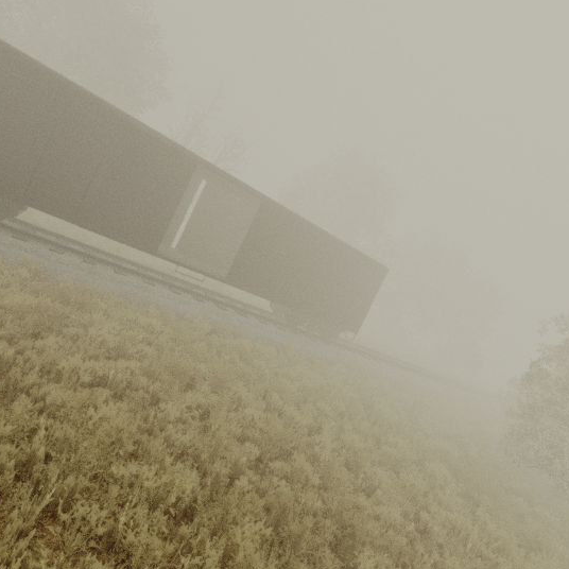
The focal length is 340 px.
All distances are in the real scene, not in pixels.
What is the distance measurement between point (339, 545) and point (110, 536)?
3443mm

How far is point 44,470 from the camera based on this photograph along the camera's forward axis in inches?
151

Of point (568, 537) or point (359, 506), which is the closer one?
point (359, 506)

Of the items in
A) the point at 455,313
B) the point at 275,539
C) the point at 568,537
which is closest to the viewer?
the point at 275,539

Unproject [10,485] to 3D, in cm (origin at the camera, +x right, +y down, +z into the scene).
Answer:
(-300, 218, 377)

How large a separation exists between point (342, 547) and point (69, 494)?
148 inches

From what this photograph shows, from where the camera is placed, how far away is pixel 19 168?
9.06 metres

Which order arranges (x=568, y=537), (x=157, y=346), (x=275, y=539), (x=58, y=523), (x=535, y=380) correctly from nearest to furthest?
(x=58, y=523), (x=275, y=539), (x=157, y=346), (x=568, y=537), (x=535, y=380)

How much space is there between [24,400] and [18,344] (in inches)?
77.9

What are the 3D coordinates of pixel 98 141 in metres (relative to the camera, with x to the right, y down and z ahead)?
(-5.54, -4.26, 9.75)

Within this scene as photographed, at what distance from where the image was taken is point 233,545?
402 centimetres

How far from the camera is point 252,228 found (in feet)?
42.5

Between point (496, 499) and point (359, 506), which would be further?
point (496, 499)

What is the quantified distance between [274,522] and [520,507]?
8.32 m

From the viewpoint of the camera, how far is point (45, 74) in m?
8.72

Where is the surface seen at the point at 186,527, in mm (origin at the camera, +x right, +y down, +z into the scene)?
(-1159, 2842, 4137)

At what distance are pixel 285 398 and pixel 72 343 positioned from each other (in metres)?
5.18

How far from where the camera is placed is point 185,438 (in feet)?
18.0

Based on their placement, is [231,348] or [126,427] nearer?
[126,427]

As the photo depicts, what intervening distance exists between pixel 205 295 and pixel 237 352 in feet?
12.4

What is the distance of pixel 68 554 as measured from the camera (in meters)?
3.48

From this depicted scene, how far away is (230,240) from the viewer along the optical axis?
1623 centimetres
